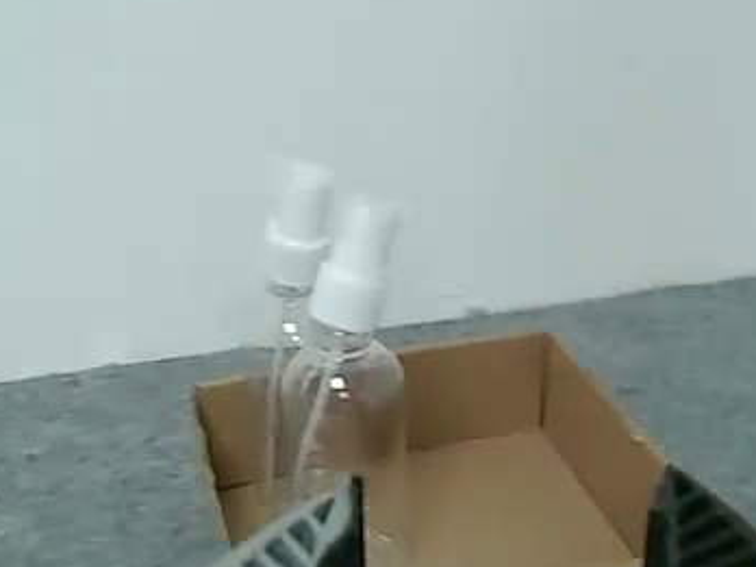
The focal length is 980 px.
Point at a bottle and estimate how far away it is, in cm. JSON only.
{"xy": [346, 385], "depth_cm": 31.8}
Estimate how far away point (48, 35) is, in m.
0.416
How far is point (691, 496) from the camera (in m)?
0.115
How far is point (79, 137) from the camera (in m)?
0.440
